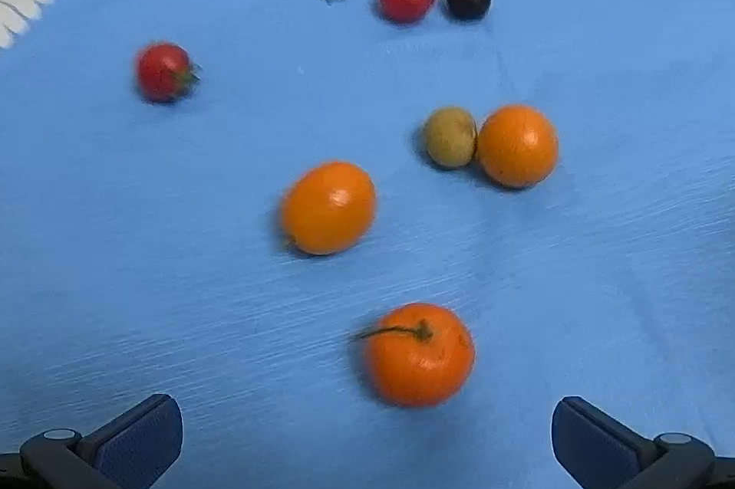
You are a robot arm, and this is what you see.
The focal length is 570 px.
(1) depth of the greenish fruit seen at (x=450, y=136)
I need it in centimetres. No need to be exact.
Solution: 25
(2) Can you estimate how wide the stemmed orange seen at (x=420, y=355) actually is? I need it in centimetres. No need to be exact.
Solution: 4
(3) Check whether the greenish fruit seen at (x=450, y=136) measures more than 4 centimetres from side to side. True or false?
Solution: false
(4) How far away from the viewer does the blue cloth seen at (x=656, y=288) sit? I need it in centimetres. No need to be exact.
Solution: 23
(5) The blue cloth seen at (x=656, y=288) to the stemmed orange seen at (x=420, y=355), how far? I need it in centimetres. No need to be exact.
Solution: 12
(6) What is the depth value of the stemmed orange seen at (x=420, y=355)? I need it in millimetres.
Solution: 192
